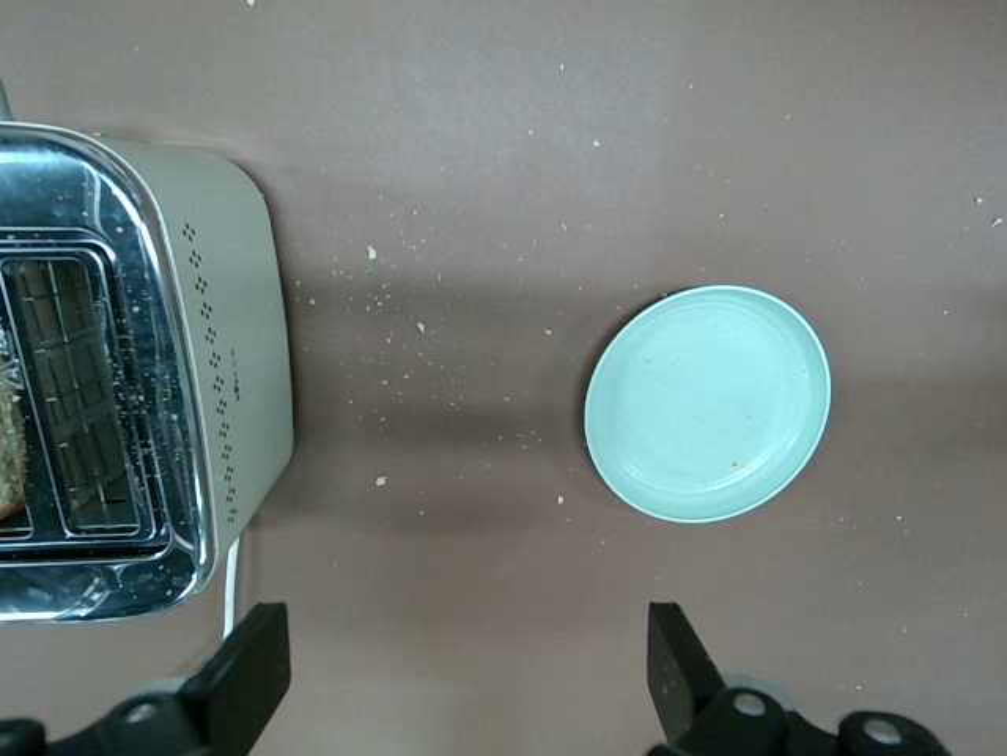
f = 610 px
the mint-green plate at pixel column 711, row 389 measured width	20.1 centimeters
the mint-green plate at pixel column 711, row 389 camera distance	49.7 centimeters
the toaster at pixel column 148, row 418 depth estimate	28.8 centimeters
